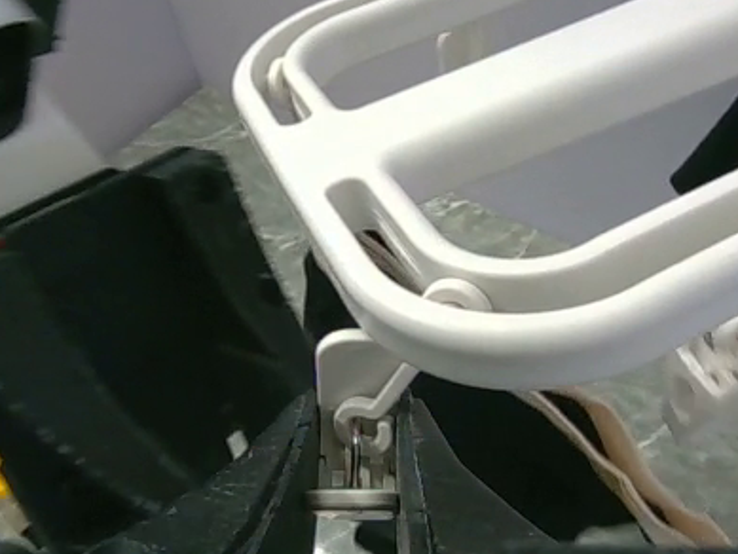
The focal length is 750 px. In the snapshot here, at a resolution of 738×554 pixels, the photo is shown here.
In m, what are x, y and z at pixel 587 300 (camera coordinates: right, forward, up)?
(0.035, 0.118, -0.004)

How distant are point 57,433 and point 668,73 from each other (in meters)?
0.149

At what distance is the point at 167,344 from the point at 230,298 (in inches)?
0.94

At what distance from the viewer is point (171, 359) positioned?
0.667 ft

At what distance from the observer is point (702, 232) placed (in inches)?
4.87

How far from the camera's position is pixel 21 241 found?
17.2cm

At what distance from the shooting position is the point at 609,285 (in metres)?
0.119

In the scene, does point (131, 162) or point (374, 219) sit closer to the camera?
point (374, 219)

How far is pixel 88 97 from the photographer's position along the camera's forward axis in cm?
94.6

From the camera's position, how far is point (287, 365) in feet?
0.642

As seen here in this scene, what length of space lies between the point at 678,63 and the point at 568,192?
55.6 cm

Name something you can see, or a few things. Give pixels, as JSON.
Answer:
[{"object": "hanger", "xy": [617, 298]}]

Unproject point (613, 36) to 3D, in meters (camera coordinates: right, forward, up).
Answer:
(0.050, 0.153, 0.049)

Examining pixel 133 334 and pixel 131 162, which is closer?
pixel 133 334

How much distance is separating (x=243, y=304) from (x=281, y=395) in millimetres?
26

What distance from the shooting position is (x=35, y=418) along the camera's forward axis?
0.527 feet

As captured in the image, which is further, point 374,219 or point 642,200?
point 642,200

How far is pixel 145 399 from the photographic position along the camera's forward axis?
197 millimetres
